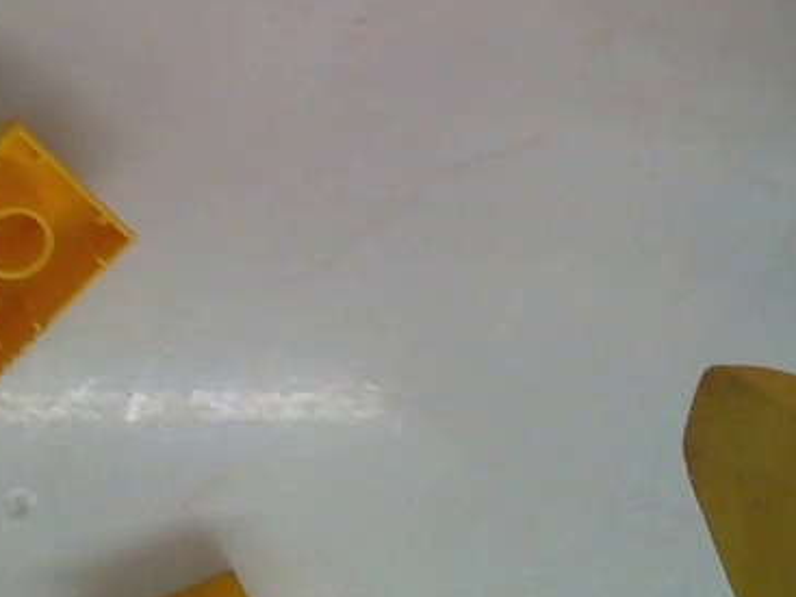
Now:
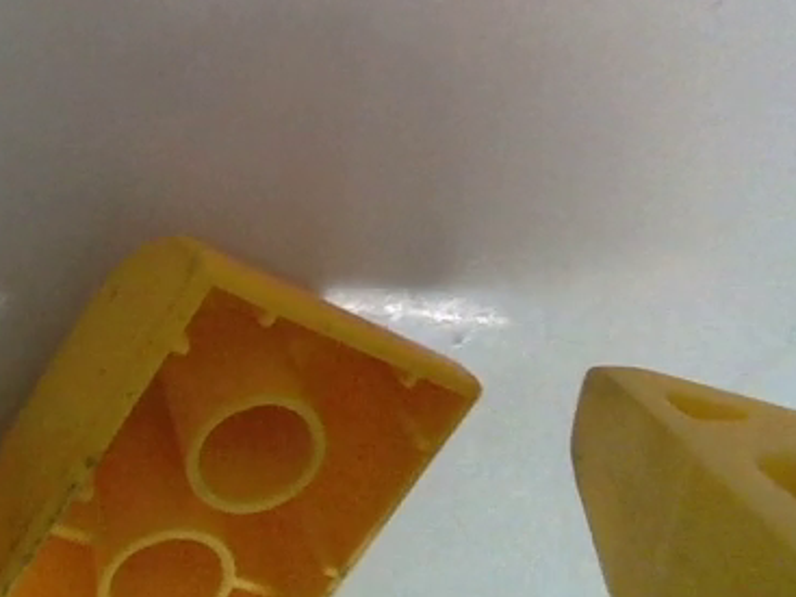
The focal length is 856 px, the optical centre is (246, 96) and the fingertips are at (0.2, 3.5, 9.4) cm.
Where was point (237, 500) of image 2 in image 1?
out of view
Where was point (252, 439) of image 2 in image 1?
[14, 234]
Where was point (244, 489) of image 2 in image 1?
[3, 263]
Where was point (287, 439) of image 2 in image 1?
[32, 238]
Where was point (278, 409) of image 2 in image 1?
[32, 219]
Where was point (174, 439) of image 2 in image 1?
out of view
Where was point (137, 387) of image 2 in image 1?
out of view
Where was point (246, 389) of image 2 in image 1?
[18, 202]
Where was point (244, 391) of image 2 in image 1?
[17, 203]
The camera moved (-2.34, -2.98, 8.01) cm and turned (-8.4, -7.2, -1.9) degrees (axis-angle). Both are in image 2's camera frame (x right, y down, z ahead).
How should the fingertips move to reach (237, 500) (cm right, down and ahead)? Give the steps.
In image 1: out of view, so can't triangulate
Estimated depth ≈ 7.7 cm
Right of the camera = (x - centre x) × depth / focal length = (237 - 246) × 7.7 / 856 = -0.1 cm
Down from the camera = (y - centre y) × depth / focal length = (500 - 96) × 7.7 / 856 = 3.6 cm
Offset = (right, down, depth) - fingertips = (-0.1, 3.6, 7.7) - (0.2, 3.5, 9.4) = (-0.3, 0.1, -1.7) cm
Would the fingertips close on that exact spot? yes
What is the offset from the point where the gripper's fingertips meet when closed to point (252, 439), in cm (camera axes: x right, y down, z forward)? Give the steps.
In image 1: (14, 234)
Lens distortion: small
Without the rotation = (14, 234) rotated by (8.4, 7.2, 1.9) degrees = (126, 100)
Disparity in y = 100 - 439 = -339 px
Pixels from centre = 100 - 96 = 4 px
Depth = (focal length × move down - pixels from centre × move ahead) / disparity = (856 × (-2.98) - 4 × 8.01) / (-339) = (-2550.88 - 32.04) / (-339) = -2582.92 / (-339) = 7.6 cm
Right of the camera = (x - centre x) × depth / focal length = (252 - 246) × 7.6 / 856 = 0.1 cm
Down from the camera = (y - centre y) × depth / focal length = (439 - 96) × 7.6 / 856 = 3.0 cm
Offset = (right, down, depth) - fingertips = (0.1, 3.0, 7.6) - (0.2, 3.5, 9.4) = (-0.1, -0.5, -1.8) cm
Would the fingertips close on that exact spot? maybe
